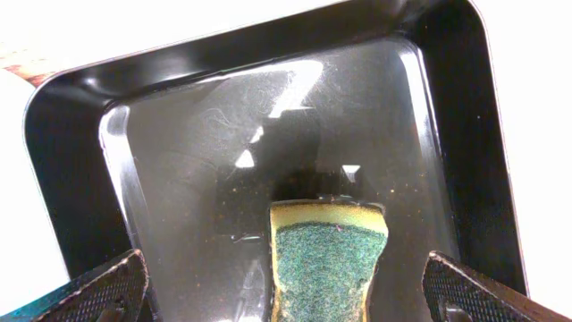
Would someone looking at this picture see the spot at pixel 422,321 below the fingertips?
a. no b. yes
b

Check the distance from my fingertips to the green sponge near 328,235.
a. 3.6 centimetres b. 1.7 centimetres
a

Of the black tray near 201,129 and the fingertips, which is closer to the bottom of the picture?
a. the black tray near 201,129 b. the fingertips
b

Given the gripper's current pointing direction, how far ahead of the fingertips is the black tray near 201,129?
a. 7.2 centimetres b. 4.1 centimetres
a

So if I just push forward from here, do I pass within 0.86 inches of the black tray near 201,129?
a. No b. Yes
a

